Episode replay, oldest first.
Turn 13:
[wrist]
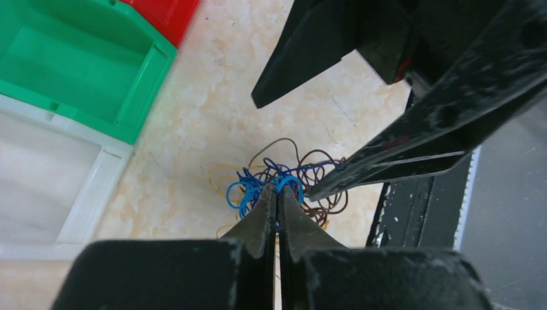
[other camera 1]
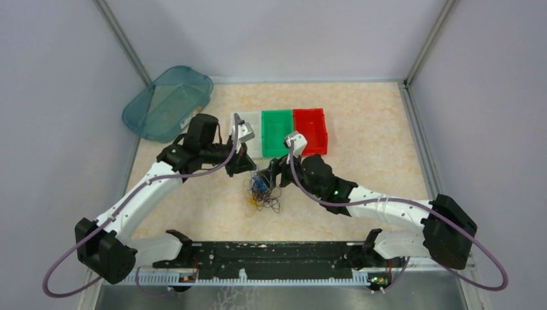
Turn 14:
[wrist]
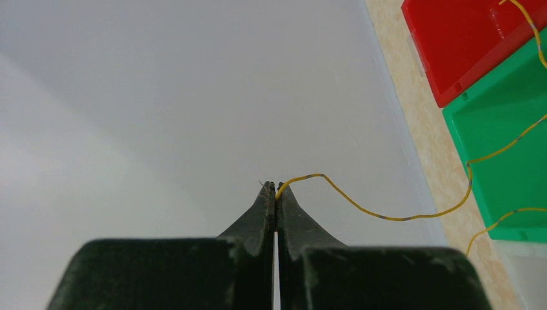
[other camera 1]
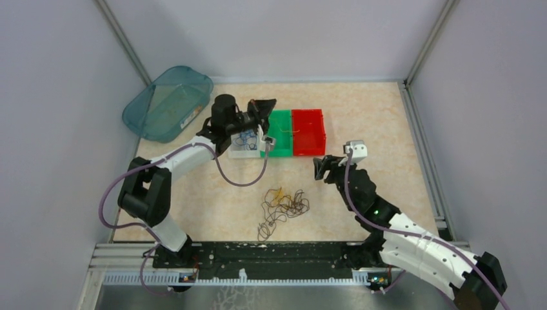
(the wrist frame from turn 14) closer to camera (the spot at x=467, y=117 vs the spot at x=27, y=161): The spot at x=467, y=117.
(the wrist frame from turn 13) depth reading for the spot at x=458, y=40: 0.11 m.
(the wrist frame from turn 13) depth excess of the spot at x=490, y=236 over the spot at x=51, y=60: 0.09 m.
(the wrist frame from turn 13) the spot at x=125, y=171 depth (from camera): 0.31 m.
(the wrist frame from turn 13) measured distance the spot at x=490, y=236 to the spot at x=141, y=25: 0.52 m.
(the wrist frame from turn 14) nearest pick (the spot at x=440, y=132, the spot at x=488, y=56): The spot at x=488, y=56.
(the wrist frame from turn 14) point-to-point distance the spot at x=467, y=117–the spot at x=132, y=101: 0.56 m.
